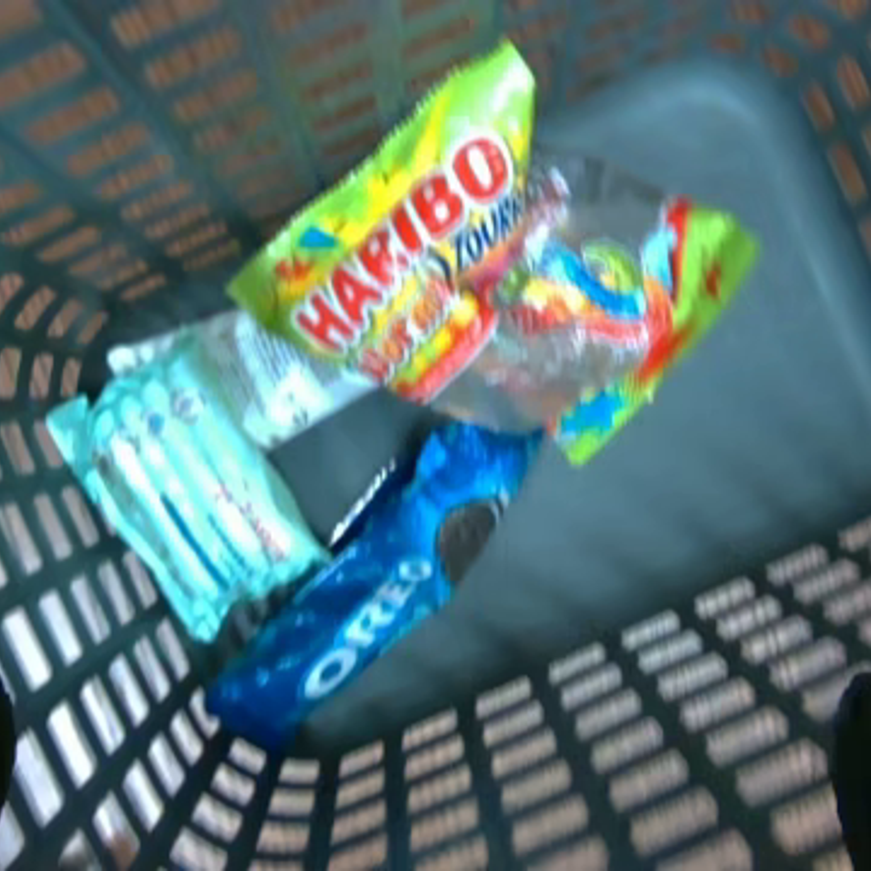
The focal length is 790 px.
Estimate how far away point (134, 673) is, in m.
0.316
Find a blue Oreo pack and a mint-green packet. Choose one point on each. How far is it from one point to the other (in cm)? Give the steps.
Blue Oreo pack: pixel (397, 569), depth ~ 34.7 cm
Mint-green packet: pixel (187, 492), depth ~ 33.3 cm
Gap across the image ~ 9.6 cm
Depth gap = 34.7 - 33.3 = 1.4 cm
Total distance = sqrt(gap across the image**2 + depth gap**2) = sqrt(9.6**2 + 1.4**2) = 9.7 cm
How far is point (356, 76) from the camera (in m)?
0.255
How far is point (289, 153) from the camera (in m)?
0.287
